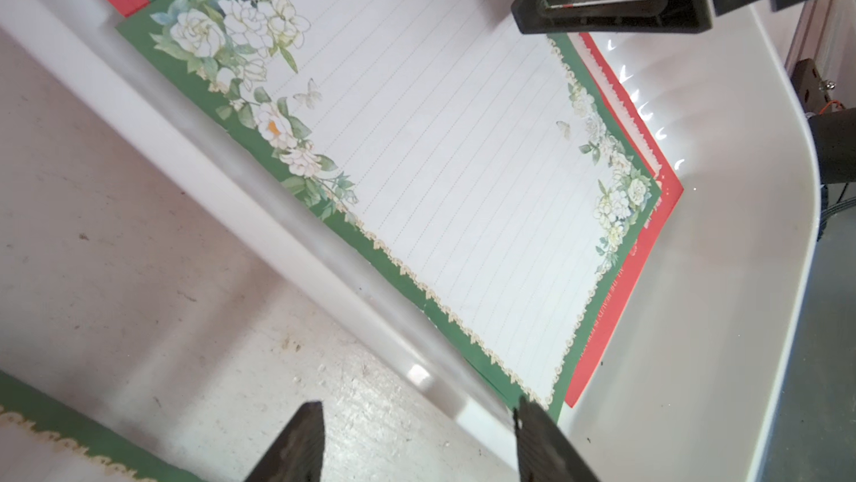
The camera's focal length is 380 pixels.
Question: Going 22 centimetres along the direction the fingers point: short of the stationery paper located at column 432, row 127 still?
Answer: No.

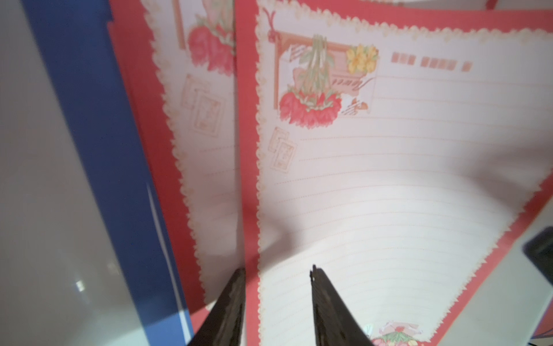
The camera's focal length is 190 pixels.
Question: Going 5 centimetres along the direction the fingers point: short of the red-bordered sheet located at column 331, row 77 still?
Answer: No.

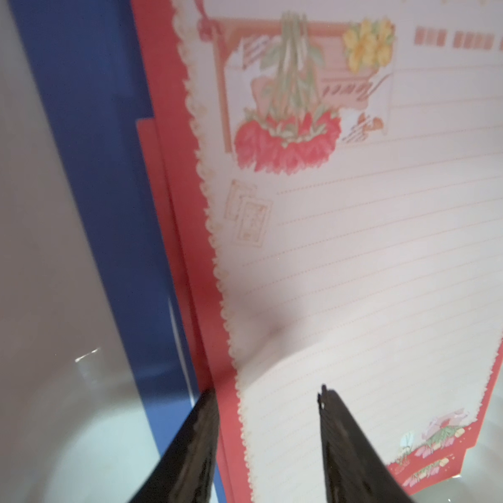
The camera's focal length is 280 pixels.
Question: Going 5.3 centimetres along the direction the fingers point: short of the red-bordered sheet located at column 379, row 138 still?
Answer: No.

